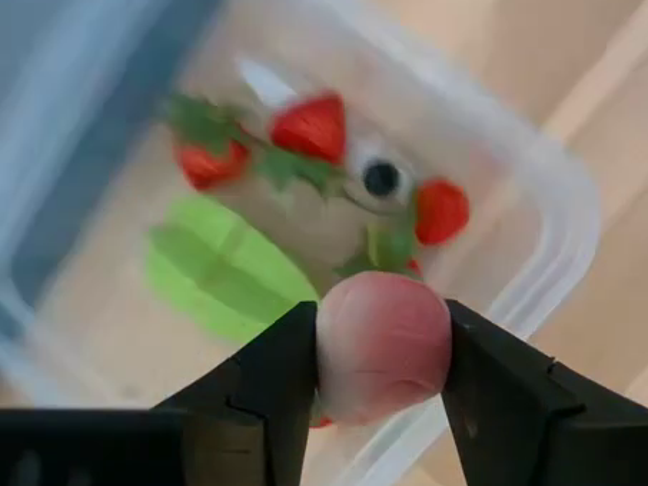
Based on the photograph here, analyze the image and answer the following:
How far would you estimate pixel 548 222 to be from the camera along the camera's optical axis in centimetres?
19.4

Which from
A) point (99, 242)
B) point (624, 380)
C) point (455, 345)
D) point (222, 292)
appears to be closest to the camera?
point (455, 345)

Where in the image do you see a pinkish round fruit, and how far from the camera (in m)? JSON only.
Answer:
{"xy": [382, 345], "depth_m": 0.082}

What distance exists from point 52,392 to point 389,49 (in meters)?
0.247

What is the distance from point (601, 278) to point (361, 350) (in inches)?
6.08

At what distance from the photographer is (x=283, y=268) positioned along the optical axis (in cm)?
15.0

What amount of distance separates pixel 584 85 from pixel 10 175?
280 mm

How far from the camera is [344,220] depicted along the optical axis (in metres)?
0.199

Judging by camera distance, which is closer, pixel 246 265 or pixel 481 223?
pixel 246 265

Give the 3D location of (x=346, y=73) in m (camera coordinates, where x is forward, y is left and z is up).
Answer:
(0.206, -0.010, 0.076)

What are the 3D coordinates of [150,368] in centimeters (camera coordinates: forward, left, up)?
(23.9, 8.9, -6.4)

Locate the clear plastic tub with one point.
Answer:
(547, 252)

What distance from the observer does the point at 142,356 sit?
0.240 m

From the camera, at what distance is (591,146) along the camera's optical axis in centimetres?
18.7

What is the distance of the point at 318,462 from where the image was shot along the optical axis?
212mm

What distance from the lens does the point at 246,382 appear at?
66mm

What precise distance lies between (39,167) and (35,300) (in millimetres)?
71

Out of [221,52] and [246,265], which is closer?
[246,265]

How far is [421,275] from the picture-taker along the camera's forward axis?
0.679ft
